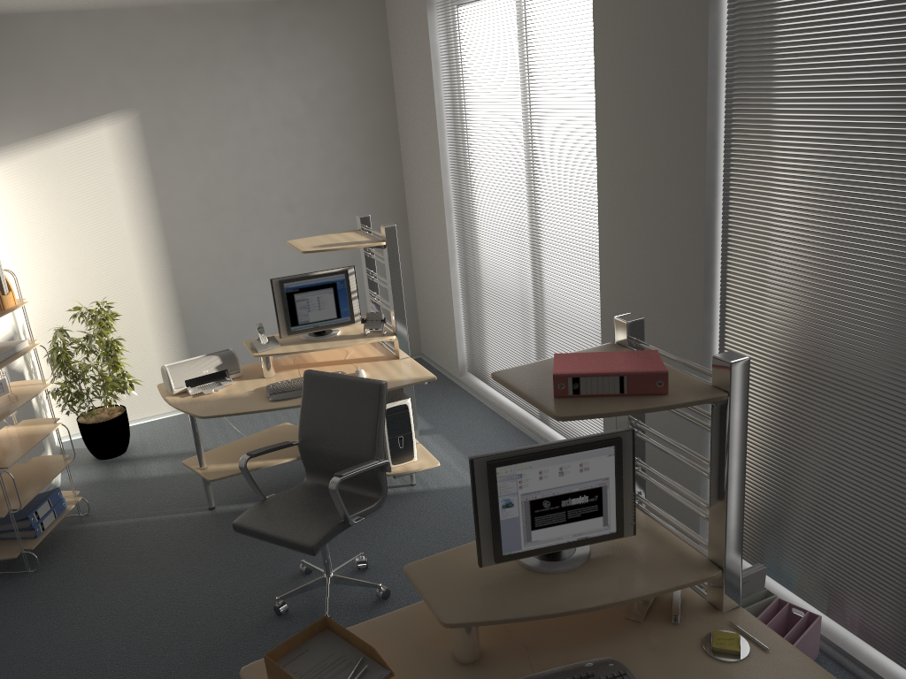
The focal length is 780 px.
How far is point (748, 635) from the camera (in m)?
2.32
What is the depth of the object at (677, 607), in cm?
245.3
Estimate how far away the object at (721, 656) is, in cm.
229.1
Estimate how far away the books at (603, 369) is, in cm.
234.5
